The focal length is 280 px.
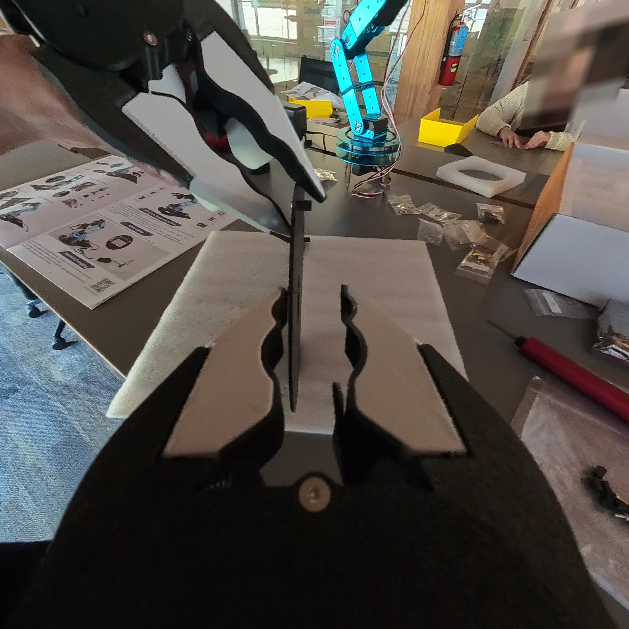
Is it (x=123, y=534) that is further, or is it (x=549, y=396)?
(x=549, y=396)

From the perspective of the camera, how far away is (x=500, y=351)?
275 mm

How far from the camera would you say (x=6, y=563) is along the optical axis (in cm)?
25.8

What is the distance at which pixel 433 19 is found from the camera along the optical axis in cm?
189.7

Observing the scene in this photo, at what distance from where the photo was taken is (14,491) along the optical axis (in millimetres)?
1132

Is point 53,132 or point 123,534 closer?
point 123,534

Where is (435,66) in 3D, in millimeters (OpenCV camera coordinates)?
(897, -1817, 2038)

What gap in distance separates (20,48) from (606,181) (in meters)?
0.611

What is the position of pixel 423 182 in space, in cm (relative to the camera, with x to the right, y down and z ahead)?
(21.4, -25.7, 53.7)

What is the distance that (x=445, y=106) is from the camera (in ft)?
10.757

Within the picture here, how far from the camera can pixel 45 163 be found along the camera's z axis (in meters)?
0.590

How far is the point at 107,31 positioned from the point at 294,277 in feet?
0.450

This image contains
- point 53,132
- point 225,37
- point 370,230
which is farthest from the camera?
point 370,230

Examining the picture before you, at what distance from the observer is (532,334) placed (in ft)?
0.950

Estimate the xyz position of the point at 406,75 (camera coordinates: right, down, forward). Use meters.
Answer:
(0.722, -1.852, 2.158)

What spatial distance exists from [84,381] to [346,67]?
5.787ft

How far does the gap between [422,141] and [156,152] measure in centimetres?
168.3

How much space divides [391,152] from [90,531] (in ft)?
1.801

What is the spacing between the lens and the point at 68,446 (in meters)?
1.243

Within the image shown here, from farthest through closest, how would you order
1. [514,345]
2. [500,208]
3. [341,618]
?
[500,208] > [514,345] > [341,618]

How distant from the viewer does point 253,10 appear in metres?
4.111

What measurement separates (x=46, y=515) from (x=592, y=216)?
71.09 inches
